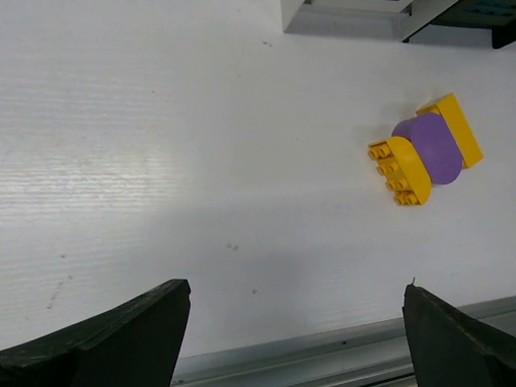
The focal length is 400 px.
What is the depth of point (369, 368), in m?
0.375
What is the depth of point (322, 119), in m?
0.328
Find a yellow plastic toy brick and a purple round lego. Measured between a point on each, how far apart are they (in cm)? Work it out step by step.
Yellow plastic toy brick: pixel (396, 157), depth ≈ 32.1 cm
Purple round lego: pixel (428, 132), depth ≈ 32.7 cm
Gap across the image ≈ 3.5 cm
Depth gap = 32.7 - 32.1 = 0.6 cm
Straight-line distance = sqrt(gap across the image^2 + depth gap^2) = sqrt(3.5^2 + 0.6^2) = 3.6 cm
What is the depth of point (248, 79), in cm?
30.5
